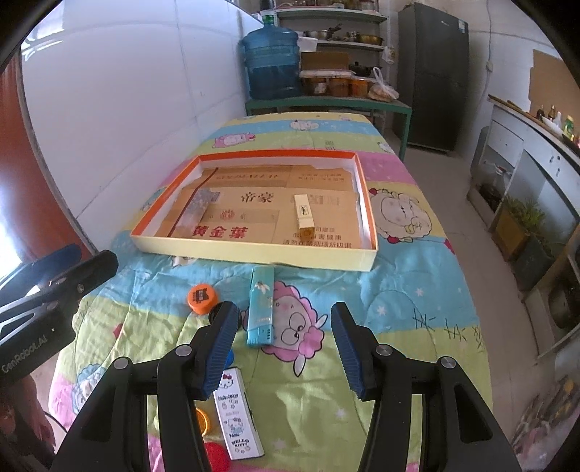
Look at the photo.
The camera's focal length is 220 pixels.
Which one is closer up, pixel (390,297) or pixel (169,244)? pixel (390,297)
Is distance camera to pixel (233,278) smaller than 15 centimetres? No.
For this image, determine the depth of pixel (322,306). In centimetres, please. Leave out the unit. 19.9
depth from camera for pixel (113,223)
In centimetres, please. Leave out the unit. 29.5
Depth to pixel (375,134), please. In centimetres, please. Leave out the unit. 51.7
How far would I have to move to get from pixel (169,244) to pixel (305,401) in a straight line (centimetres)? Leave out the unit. 21.8
